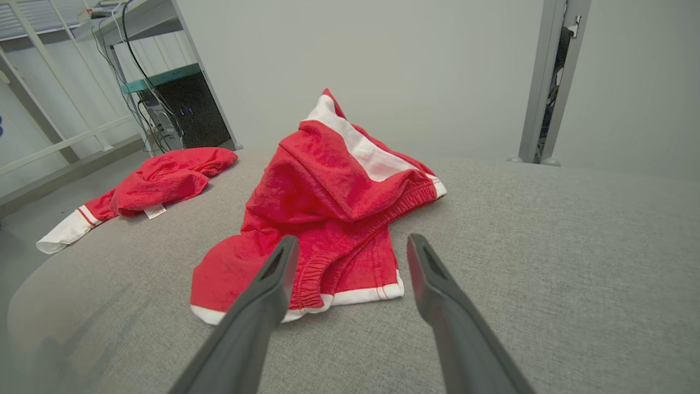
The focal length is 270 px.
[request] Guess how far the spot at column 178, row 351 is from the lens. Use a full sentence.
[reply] The spot at column 178, row 351 has a depth from the camera of 8.0in.
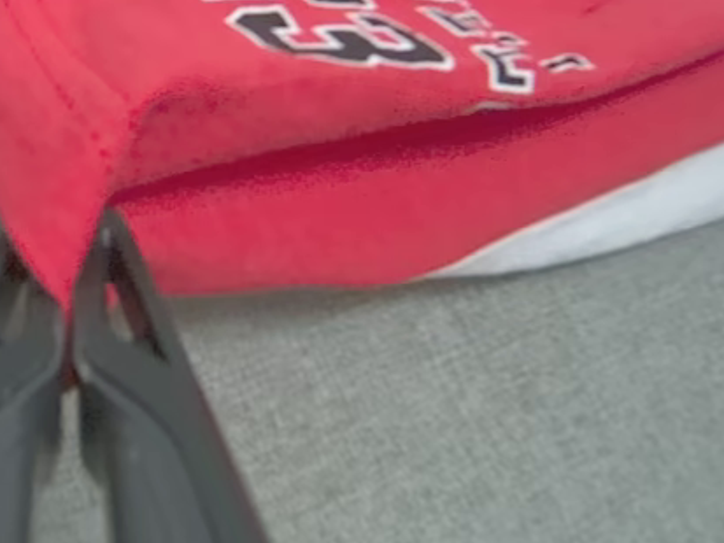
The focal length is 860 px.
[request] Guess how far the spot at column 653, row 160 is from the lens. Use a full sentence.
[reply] The spot at column 653, row 160 has a depth from the camera of 7.6in.
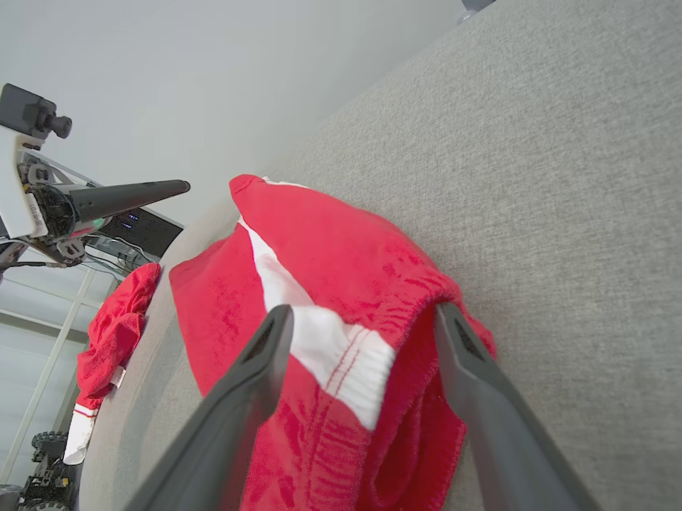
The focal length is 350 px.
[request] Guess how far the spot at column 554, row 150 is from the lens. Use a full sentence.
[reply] The spot at column 554, row 150 has a depth from the camera of 5.7in.
